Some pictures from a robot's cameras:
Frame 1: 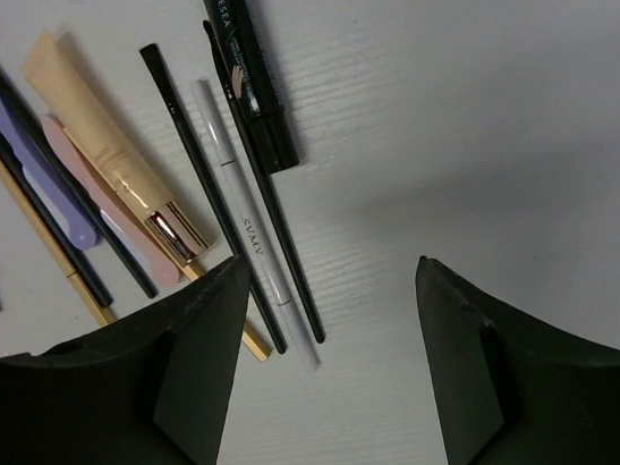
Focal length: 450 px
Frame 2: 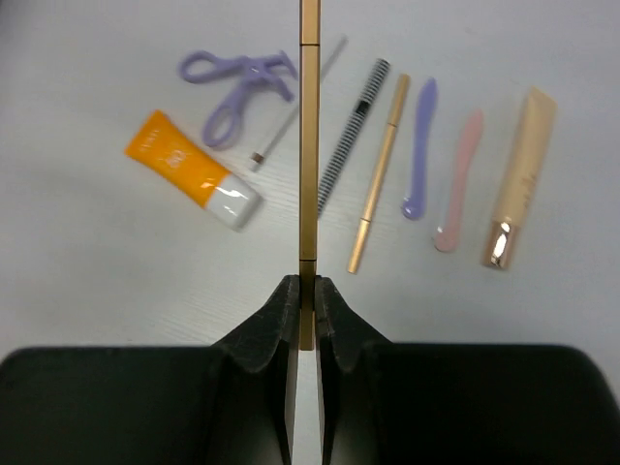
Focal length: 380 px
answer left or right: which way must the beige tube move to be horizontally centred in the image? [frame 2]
left
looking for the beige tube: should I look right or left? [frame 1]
left
